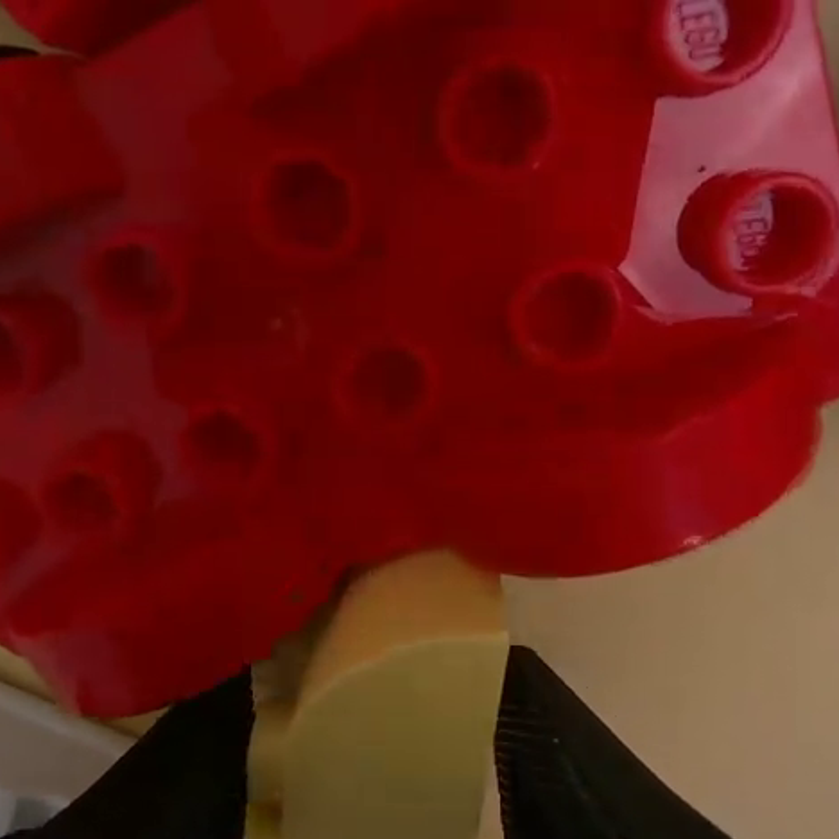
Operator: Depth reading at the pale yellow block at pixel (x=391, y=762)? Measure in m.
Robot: 0.069 metres.
